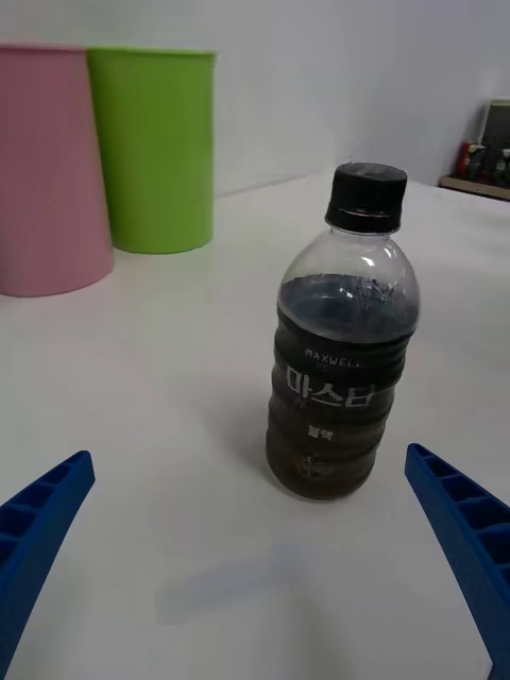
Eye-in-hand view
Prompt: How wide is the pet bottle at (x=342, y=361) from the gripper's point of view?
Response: 62 millimeters.

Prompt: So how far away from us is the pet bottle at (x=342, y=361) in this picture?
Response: 189 millimeters.

